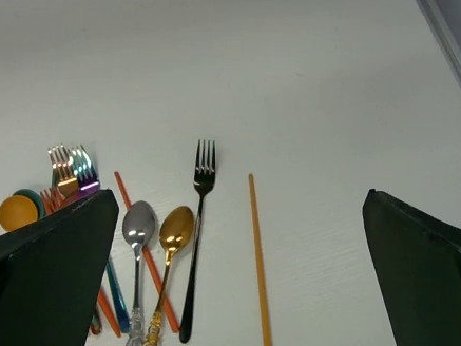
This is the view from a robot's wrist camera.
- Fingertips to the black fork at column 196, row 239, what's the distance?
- 12 inches
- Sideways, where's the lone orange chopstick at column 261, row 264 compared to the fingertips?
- 1 inch right
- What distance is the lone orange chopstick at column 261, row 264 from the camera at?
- 17 inches
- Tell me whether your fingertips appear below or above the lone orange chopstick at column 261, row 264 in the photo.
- above
